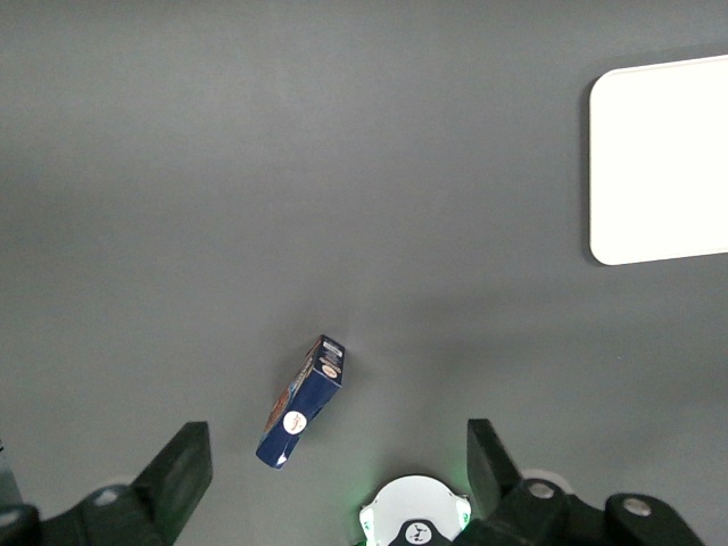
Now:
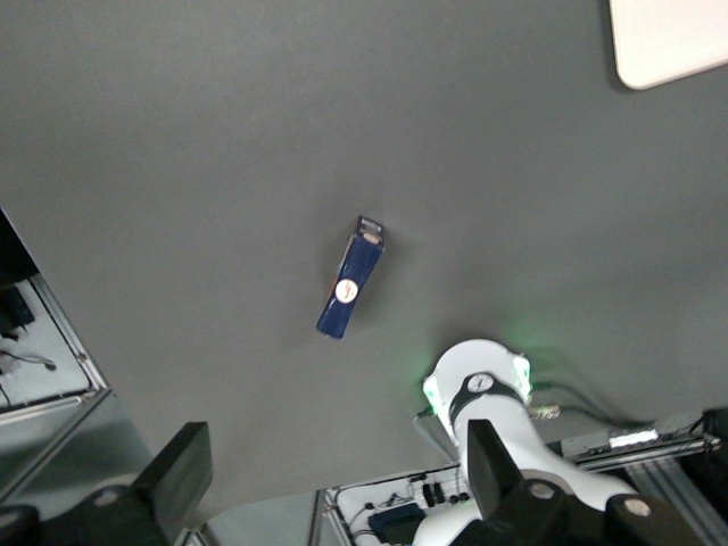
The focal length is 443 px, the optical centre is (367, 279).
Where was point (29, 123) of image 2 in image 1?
out of view
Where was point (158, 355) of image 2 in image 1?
[77, 440]
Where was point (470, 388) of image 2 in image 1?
[407, 538]
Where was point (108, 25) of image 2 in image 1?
[100, 107]
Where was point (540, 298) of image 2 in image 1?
hidden
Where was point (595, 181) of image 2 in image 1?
[559, 341]
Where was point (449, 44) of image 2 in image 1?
[439, 192]
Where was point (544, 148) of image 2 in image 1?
[514, 302]
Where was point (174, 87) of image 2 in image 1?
[155, 177]
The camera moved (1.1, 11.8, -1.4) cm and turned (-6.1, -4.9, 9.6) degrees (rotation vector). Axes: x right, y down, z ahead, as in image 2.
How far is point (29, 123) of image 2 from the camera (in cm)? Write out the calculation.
Match in image 1: out of view, so can't triangulate
Depth ≈ 66.4 cm
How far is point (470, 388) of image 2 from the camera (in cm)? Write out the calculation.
Match in image 1: (407, 538)
Lens distortion: small
Corrected for the turn = (407, 538) rotated by (6.1, 4.9, -9.6) degrees = (480, 469)
Shift in y = 469 − 388 = 81 px
Pixels from centre = 469 − 279 = 190 px
Depth = (focal length × move down − pixels from centre × move ahead) / shift = (443 × 11.8 − 190 × (-1.4)) / 81 = (5227.4 − (-266)) / 81 = 5493.4 / 81 = 67.8 cm
